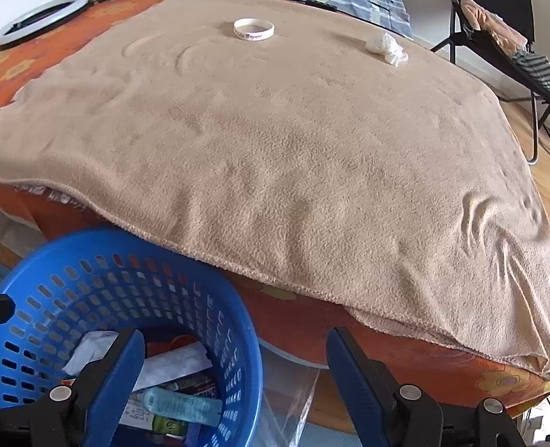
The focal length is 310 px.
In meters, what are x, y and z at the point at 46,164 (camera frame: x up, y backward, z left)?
(0.052, -0.194, 0.179)

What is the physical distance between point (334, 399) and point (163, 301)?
29.2 centimetres

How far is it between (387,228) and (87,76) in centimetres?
33.7

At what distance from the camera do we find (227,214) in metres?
0.195

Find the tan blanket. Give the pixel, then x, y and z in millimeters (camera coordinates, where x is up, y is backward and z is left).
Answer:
(292, 141), at (65, -242, -15)

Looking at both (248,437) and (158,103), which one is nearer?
(248,437)

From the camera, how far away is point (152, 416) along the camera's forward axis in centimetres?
30.2

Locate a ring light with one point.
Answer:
(40, 20)

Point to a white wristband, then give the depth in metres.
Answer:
[254,29], 0.375 metres

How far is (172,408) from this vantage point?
30.6 cm

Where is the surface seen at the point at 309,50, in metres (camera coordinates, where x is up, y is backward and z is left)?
(0.223, -0.354, -0.051)

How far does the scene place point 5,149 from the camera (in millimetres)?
204

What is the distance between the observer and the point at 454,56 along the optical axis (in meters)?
0.984

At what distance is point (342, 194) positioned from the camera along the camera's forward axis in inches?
8.67

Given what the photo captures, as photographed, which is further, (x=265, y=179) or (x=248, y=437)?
(x=265, y=179)

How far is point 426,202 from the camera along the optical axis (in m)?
0.231

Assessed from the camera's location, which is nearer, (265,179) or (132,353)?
(132,353)

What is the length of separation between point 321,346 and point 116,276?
215mm

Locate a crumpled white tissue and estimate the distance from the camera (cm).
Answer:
(388,49), 36.7 cm

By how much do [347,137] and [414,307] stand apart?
0.488ft

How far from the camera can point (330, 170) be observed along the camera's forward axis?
232 mm
